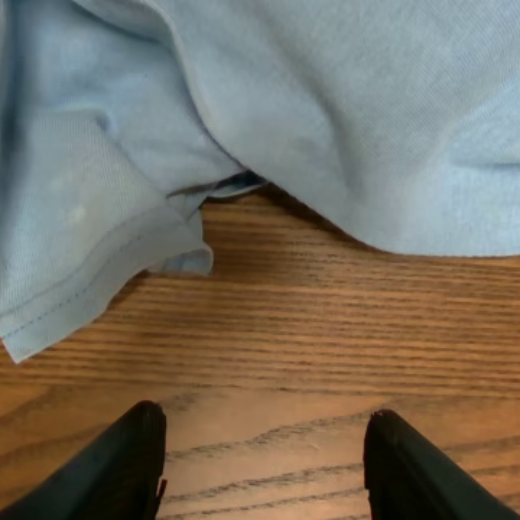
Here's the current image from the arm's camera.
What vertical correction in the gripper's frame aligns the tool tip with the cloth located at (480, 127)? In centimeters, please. 4.6cm up.
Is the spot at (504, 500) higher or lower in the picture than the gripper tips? Lower.
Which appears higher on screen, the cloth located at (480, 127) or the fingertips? The cloth located at (480, 127).
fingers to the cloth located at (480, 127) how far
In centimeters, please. Approx. 10.9cm.
